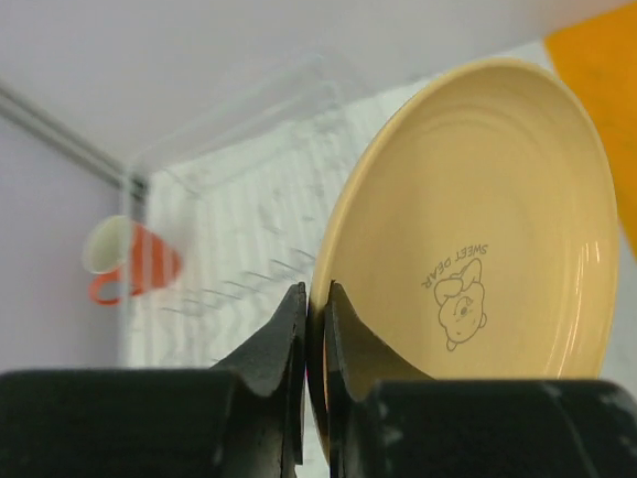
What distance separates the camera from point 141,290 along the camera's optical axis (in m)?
0.613

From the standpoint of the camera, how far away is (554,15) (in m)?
0.506

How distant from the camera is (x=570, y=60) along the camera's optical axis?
499mm

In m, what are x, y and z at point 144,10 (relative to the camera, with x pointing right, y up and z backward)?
(-0.193, 0.254, -0.477)

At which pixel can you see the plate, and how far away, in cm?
(481,239), 19.7 cm

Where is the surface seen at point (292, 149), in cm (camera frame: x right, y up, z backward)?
(-3.7, 13.0, -62.4)

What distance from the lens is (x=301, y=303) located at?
121 millimetres

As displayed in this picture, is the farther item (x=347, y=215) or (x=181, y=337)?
(x=181, y=337)

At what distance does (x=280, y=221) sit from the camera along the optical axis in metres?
0.581

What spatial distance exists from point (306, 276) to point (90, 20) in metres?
0.384

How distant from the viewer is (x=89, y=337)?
0.618 m

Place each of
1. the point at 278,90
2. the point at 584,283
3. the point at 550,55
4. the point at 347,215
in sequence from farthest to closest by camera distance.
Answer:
the point at 278,90, the point at 550,55, the point at 584,283, the point at 347,215

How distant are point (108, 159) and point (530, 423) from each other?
764mm

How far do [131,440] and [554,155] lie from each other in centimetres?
22.0

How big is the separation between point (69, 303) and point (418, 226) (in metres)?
0.582

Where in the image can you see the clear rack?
(238, 234)

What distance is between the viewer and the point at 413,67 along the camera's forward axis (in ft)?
1.865

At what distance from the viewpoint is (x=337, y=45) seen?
53.3cm
